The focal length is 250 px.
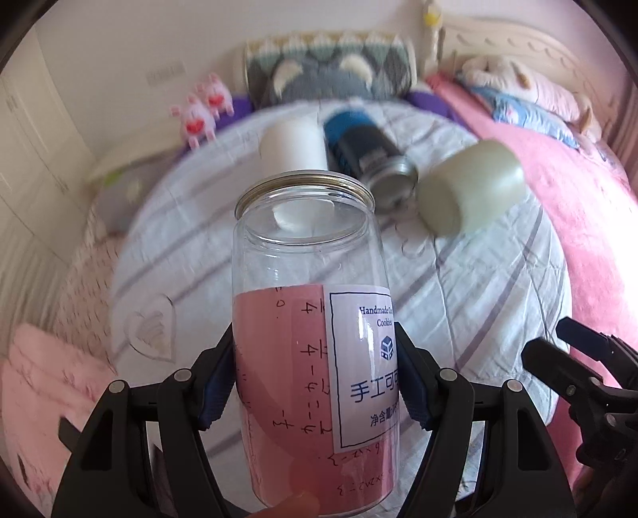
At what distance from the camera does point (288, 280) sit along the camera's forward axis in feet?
0.260

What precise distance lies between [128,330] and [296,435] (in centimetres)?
21.6

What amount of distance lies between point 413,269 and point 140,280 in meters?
0.269

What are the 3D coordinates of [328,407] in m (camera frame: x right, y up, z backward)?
(0.004, -0.043, -0.064)

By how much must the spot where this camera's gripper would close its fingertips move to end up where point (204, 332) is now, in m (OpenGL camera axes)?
(-0.089, -0.023, -0.051)

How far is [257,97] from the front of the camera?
2.717ft

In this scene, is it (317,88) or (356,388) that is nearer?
(356,388)

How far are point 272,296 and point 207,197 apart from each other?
0.240 metres

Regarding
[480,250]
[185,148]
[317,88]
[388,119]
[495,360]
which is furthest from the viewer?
[317,88]

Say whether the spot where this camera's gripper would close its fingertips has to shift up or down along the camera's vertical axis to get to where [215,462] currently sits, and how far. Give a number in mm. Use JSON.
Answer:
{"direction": "down", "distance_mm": 113}

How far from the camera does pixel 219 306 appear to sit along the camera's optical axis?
0.193m

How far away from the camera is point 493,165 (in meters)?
0.163

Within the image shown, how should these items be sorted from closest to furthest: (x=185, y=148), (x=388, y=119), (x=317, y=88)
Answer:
(x=388, y=119) < (x=185, y=148) < (x=317, y=88)

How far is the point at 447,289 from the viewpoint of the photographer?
0.594 ft

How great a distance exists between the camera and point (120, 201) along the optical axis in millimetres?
822

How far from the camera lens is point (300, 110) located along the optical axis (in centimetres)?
36.5

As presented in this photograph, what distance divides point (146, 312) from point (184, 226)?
4.07 inches

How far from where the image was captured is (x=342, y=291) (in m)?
0.076

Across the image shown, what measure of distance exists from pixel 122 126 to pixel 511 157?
1.897 metres

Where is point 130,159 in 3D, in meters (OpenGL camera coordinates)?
(-0.943, 0.529, -0.925)

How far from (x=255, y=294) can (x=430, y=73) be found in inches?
50.07

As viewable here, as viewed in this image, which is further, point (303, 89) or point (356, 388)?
point (303, 89)

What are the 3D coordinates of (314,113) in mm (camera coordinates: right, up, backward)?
(1, 245, -353)

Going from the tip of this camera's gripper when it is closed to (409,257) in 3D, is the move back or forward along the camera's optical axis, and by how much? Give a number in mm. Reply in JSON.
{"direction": "forward", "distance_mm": 71}

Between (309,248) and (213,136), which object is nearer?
(309,248)

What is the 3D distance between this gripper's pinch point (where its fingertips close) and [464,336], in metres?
0.122

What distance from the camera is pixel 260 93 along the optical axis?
81.8 centimetres
